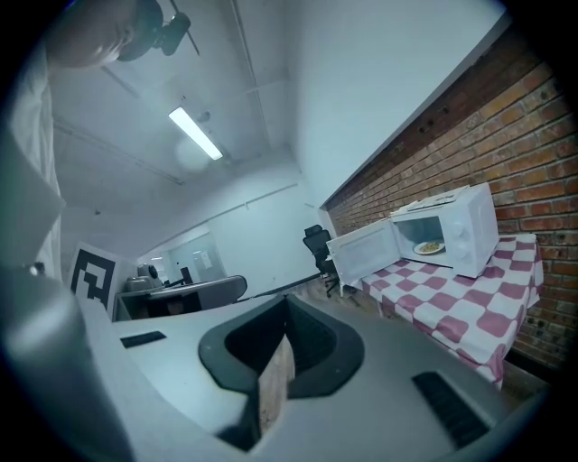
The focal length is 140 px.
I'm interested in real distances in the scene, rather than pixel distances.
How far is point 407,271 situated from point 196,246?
386.1 cm

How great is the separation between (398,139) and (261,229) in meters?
2.755

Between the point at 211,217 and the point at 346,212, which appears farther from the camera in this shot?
the point at 211,217

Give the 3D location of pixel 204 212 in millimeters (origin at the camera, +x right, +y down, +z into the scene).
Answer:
(-2057, -408, 3048)

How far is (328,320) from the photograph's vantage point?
0.067 meters

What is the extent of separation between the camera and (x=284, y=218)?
2.973m

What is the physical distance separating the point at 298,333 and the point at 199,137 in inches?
96.66

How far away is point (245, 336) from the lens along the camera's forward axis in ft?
0.207

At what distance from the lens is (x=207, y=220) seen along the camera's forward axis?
10.012 feet

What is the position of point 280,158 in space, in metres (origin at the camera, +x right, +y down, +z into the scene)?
(-0.183, -1.657, 2.986)

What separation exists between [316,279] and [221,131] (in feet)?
11.315

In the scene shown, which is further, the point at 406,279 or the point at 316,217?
the point at 316,217

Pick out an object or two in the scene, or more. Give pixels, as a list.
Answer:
- plate [429, 246]

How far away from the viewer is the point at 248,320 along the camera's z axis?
0.219 feet

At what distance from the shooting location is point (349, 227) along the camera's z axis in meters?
2.010

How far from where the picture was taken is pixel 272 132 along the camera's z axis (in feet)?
7.834

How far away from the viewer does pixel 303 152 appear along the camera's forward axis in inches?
86.22

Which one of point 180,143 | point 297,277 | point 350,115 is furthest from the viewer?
point 297,277
